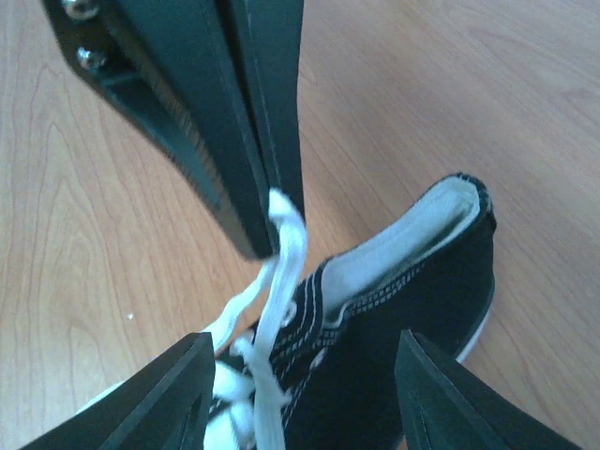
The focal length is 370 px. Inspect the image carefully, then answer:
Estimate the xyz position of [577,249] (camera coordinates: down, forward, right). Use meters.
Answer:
(0.015, 0.207, 0.157)

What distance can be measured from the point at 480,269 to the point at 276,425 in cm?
10.5

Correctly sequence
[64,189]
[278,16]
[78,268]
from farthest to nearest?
[64,189]
[78,268]
[278,16]

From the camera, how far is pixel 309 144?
26.0cm

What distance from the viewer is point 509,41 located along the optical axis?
1.072 feet

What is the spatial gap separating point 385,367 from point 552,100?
0.850 feet

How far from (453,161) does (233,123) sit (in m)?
0.214

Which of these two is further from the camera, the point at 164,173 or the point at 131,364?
the point at 164,173

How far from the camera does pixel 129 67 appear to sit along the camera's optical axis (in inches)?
3.73

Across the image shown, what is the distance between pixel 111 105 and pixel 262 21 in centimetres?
5.0

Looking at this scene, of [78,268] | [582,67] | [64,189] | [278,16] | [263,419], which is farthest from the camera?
[582,67]

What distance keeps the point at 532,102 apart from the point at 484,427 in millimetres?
299

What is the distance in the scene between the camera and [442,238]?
0.499ft

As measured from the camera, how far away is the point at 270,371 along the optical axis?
0.114 m

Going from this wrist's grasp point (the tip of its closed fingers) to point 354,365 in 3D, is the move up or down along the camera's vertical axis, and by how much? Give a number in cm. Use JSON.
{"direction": "down", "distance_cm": 2.1}

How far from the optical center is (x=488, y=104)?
279 mm

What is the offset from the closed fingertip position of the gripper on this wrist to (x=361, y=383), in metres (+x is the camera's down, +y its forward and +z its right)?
(0.028, 0.045, 0.022)

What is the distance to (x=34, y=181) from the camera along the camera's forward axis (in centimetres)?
24.7

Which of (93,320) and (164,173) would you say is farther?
(164,173)

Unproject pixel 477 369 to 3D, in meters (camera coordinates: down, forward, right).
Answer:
(0.069, 0.172, 0.084)

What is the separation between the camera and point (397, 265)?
6.04 inches

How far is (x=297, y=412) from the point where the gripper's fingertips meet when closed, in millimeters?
43

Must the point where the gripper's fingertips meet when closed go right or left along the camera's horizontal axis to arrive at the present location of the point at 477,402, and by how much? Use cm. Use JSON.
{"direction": "right", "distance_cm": 2.7}

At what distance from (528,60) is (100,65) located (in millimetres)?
342

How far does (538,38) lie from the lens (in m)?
0.327

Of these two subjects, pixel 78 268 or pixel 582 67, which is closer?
pixel 78 268

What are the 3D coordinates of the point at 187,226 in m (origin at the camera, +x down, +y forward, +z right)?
(0.001, 0.223, -0.068)
